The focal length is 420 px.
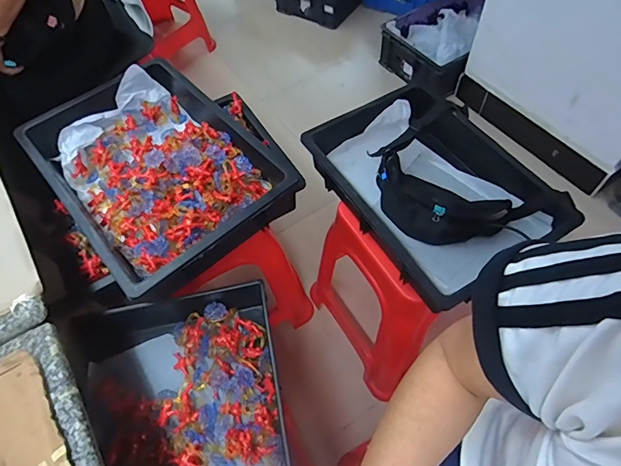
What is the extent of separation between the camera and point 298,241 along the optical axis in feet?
4.85

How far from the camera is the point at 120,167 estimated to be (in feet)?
2.55

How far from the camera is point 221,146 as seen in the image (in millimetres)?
778

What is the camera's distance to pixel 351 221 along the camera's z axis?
873 mm

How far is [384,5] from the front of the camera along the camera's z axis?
86.61 inches

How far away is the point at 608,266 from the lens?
165mm

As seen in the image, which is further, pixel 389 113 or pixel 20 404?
pixel 389 113

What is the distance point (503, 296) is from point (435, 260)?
0.60 meters

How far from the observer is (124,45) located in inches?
49.89

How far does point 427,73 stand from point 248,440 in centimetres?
145.5

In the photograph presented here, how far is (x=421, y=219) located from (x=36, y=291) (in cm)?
62.3

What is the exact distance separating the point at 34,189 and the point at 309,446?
883mm

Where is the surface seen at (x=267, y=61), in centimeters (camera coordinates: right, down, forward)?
(-21.0, -83.8, 204.8)

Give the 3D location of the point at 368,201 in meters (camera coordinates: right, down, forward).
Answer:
(0.124, -0.068, 0.897)

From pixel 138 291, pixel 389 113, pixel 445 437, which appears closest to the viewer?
pixel 445 437

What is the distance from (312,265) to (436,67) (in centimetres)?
92.7

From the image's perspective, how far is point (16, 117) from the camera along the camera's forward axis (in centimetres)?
101.7

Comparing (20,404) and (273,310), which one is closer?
(20,404)

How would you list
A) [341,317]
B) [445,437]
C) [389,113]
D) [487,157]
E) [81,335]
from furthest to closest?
[341,317] > [389,113] > [487,157] > [81,335] > [445,437]

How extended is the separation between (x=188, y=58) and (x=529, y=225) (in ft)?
6.38

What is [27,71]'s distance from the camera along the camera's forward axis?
0.99 m

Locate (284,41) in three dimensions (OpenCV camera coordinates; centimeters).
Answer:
(-12.8, -95.7, 210.5)

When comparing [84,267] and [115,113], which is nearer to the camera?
[84,267]
